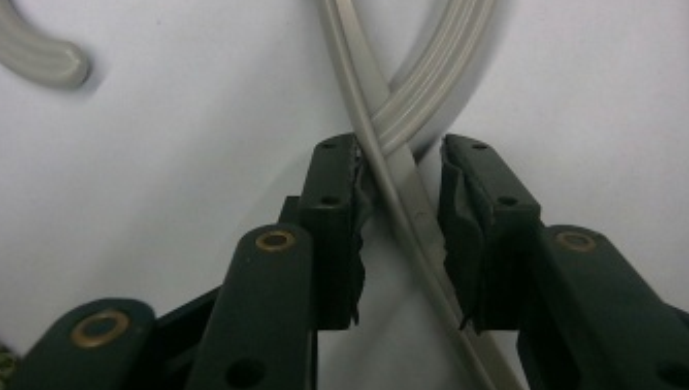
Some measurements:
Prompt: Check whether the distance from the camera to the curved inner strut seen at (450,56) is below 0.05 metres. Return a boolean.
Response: false

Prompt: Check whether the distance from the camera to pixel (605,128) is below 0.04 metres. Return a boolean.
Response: false

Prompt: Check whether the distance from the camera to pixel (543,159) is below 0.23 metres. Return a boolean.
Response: true

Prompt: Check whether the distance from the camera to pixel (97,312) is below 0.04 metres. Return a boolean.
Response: false

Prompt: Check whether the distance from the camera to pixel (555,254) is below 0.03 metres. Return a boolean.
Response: false

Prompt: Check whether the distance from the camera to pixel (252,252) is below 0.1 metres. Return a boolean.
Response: true

